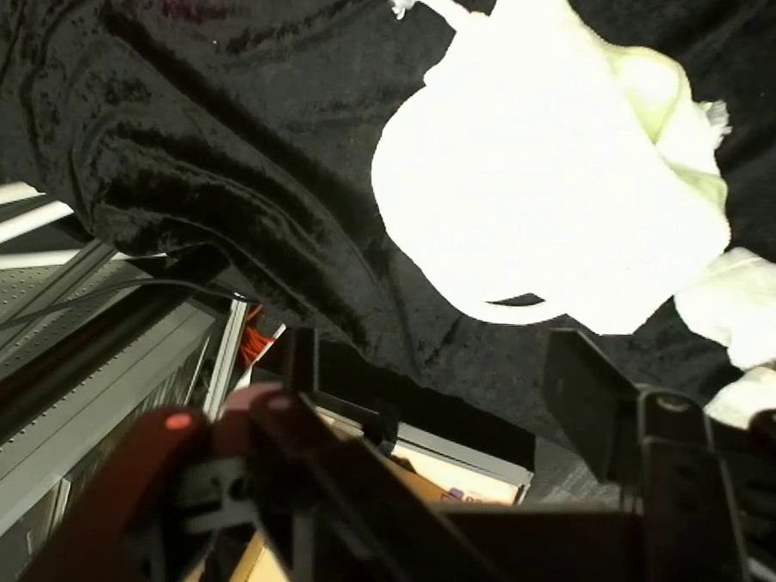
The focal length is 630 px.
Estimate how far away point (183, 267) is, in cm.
47.3
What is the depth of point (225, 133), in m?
0.507
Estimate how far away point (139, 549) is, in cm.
8.5
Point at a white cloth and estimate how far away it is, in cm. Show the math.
Position in the image: (550, 190)
Edges: (382, 132), (716, 167)
Span in pixels = sqrt((716 - 382)^2 + (167 - 132)^2) = 336 px
Actual span ≈ 21.0 cm
Depth = focal length * actual span / span in pixels = 630 * 21.0 / 336 = 39.4 cm
